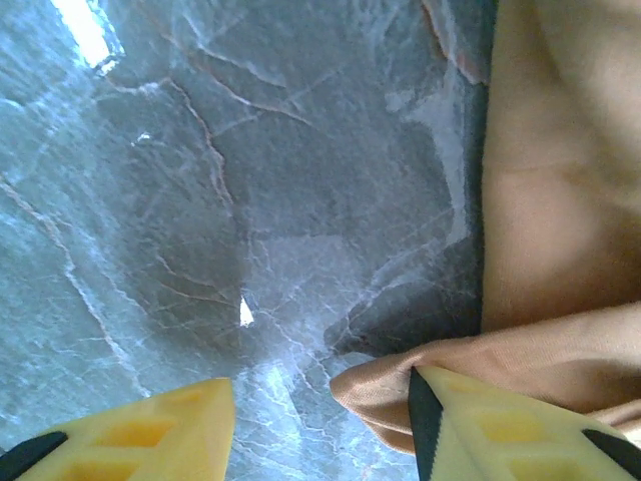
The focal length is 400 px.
Prompt: Fingertips: closer than 20 centimeters to the orange cloth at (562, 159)? Answer yes or no.
Response: Yes

